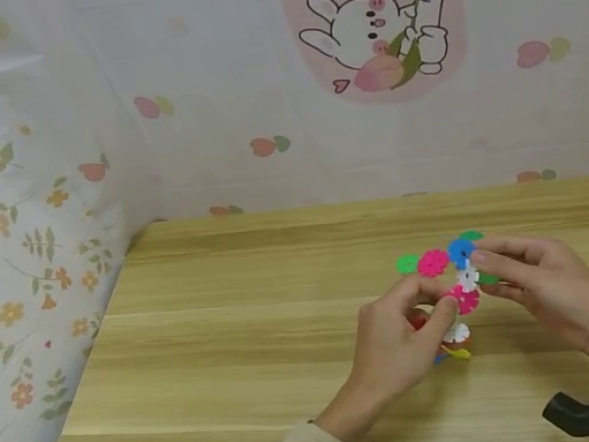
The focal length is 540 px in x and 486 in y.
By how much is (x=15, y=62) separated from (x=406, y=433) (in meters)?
0.547

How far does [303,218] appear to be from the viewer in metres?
0.770

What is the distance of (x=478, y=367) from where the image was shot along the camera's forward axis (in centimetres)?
54.5

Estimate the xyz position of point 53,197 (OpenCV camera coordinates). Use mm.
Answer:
(-287, -30, 660)

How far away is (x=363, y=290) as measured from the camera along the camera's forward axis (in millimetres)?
673

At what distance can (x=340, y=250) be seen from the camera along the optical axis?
711 millimetres

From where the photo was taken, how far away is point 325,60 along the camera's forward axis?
58.7 centimetres

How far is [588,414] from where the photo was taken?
1.282ft

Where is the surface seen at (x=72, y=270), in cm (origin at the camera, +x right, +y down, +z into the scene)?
(-28.2, 7.0, 69.6)

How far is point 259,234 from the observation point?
0.767 m

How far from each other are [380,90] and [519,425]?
41.0 cm

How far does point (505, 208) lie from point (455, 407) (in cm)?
30.3

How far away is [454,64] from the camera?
57.5cm

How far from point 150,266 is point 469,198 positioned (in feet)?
1.481

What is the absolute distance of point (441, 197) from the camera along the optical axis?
0.732m

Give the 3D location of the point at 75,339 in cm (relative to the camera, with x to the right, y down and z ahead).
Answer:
(-27.1, 16.4, 67.3)

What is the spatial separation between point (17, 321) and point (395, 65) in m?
0.511

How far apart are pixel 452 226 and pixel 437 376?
0.231 m
